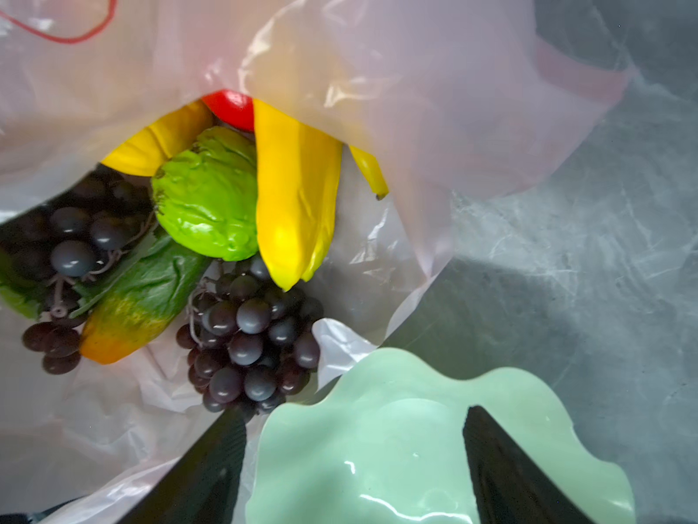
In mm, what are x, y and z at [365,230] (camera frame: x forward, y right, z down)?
(209, 12, -21)

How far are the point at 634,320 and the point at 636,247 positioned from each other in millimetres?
47

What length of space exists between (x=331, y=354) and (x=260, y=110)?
118 millimetres

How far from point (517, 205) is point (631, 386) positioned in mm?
146

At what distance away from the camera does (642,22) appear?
16.0 cm

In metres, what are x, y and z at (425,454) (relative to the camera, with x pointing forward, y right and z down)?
(0.234, 0.061, 0.142)

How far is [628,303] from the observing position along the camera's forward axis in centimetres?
19.0

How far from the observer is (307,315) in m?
0.194

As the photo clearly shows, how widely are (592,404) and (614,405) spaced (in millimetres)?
15

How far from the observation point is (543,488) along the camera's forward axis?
62 mm

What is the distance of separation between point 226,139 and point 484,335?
205 millimetres

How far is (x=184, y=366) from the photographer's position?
26.0cm

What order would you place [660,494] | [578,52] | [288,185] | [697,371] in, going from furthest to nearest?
[660,494], [697,371], [578,52], [288,185]

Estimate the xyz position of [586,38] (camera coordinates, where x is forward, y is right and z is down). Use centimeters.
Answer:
(16.6, 14.0, -12.3)

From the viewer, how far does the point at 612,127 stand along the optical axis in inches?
6.78

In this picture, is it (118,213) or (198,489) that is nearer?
(198,489)

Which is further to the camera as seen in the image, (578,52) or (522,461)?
(578,52)

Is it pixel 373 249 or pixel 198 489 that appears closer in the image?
pixel 198 489

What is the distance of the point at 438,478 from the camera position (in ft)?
0.774

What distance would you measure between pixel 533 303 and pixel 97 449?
0.939 ft

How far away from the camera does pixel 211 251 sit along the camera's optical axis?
0.546 feet

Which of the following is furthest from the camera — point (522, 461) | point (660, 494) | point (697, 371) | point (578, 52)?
point (660, 494)

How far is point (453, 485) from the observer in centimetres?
23.4
